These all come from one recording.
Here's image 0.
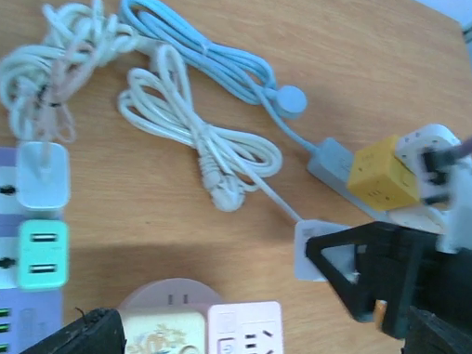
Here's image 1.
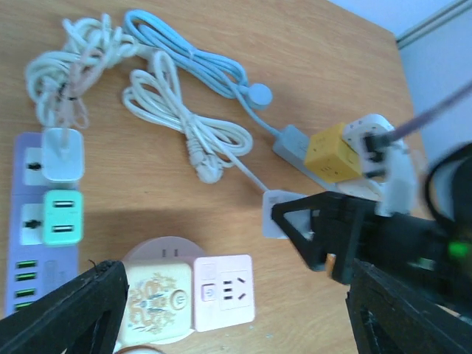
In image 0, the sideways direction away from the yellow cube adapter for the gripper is left.
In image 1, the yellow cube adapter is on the right.
